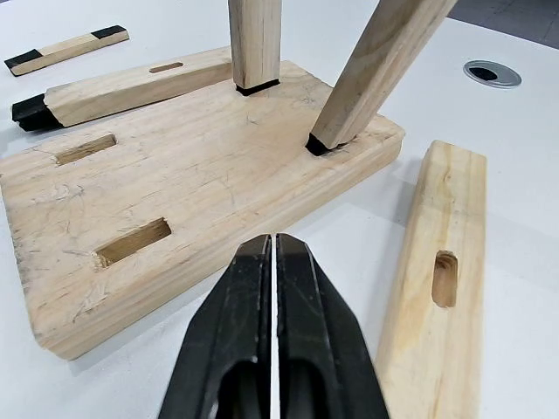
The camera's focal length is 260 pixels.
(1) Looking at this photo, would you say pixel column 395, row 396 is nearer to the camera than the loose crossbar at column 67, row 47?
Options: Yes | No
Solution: Yes
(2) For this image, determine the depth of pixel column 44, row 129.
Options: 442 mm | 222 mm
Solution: 222 mm
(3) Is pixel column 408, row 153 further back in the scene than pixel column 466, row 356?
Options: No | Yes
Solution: Yes
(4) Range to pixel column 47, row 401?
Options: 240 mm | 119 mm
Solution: 119 mm
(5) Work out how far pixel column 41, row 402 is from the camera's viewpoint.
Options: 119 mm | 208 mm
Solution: 119 mm
